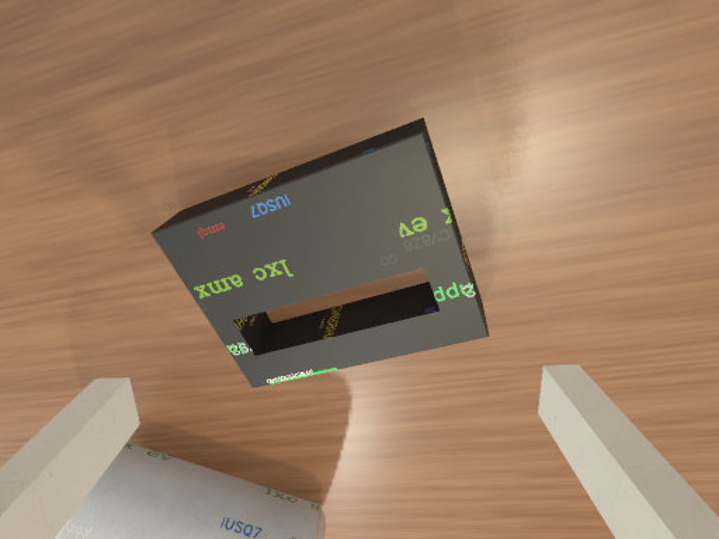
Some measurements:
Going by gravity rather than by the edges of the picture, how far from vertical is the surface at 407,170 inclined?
90 degrees
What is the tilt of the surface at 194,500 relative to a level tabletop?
81 degrees
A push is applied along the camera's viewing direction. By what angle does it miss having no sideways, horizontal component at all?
30 degrees
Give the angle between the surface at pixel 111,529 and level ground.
68 degrees
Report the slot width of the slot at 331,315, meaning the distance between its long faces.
1.7 centimetres
